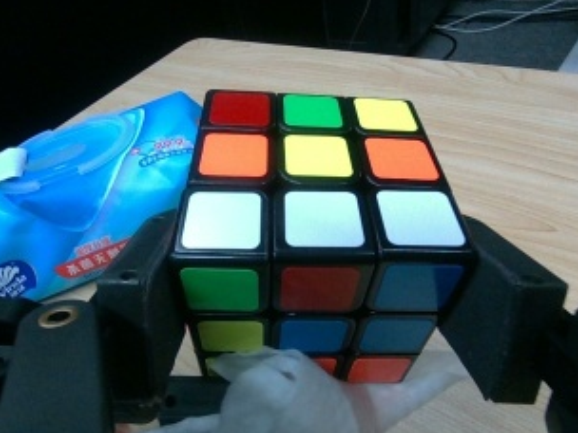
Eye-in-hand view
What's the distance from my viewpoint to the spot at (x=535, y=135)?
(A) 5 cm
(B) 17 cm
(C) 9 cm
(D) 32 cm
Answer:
D
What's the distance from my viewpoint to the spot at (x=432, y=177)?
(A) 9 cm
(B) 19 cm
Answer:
A
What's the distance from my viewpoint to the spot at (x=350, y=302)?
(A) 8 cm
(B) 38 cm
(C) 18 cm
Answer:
A
